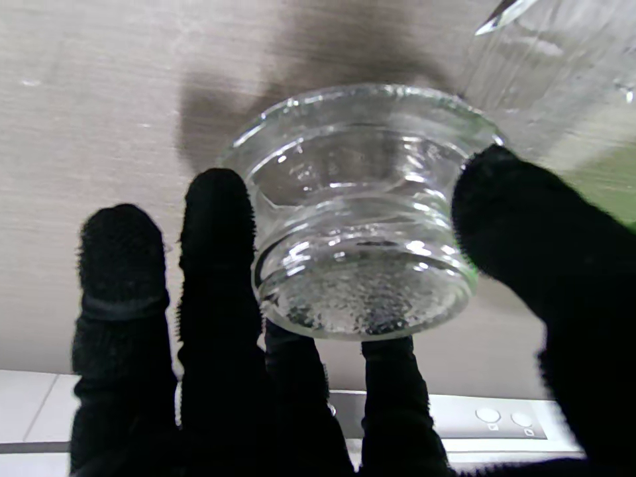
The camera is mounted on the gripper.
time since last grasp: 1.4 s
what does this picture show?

a clear, round, glass-like dish among black gripper fingers, in front of a greyish beige surface.

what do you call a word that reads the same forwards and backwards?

a palindrome

Depth reading at the table @ 19,132? Measure in inches.

4.1 inches

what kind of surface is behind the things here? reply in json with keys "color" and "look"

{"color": "greyish beige", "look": "smooth with a faint streaky grain"}

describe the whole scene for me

black fuzzy-looking gripper fingers are around a small clear round dish with a textured base. behind it is a greyish beige surface with a faint grain, and another clear object is partly visible at the top right. along the bottom edge there's a white area and a light-coloured panel with round marks or buttons.

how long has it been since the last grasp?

it's been 1.4 s since the last grasp.

